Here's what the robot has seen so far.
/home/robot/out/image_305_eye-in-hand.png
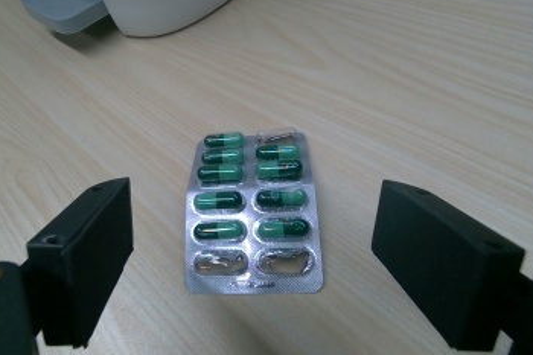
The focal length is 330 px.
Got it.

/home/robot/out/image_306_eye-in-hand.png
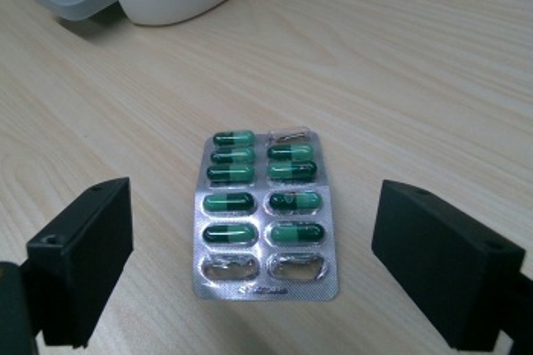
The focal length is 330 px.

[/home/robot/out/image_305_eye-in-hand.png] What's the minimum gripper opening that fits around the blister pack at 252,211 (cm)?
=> 5.7 cm
